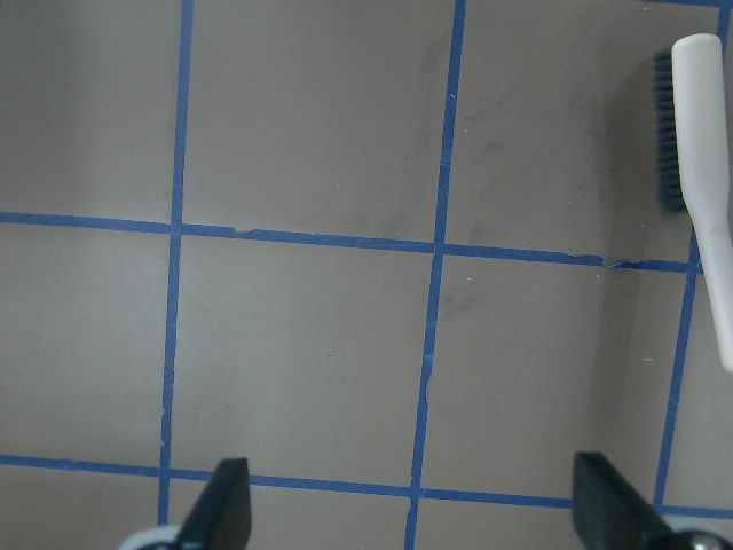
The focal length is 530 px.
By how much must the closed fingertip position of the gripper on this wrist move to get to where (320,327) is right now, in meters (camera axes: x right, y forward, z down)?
(-0.061, 0.342, -0.007)

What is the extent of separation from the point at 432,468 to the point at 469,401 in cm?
7.5

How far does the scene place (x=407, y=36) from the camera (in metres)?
0.47

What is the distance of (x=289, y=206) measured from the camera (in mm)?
491

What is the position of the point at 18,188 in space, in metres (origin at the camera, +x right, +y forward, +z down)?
(-0.330, 0.492, -0.078)

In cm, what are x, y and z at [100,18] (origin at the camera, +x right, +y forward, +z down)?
(-24.7, 47.6, -22.8)

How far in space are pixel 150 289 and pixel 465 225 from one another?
0.30 meters

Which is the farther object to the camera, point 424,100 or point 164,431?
point 164,431

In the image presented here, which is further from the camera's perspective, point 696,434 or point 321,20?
point 696,434

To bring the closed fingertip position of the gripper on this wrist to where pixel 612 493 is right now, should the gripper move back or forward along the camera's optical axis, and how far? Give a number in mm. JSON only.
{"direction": "back", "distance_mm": 37}

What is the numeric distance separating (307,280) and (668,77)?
37.1cm

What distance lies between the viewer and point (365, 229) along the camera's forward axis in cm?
49.2

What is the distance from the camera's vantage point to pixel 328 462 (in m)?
0.52

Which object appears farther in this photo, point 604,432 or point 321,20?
point 604,432

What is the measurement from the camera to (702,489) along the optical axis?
51.4cm

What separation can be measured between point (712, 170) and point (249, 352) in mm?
434

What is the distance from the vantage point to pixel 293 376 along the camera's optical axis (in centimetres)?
50.7

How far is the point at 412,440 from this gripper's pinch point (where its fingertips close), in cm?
36.8

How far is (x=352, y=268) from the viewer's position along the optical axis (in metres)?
0.50

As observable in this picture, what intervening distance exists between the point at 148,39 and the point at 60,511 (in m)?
0.46

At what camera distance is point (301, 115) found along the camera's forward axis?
0.48 m

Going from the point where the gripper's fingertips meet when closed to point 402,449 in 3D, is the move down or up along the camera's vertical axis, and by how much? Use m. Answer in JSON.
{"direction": "down", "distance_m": 0.112}

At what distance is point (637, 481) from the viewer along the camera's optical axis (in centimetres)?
51.4

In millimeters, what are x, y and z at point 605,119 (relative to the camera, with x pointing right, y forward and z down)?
(211, 480, -138)

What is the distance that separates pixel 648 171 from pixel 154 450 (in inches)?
21.18
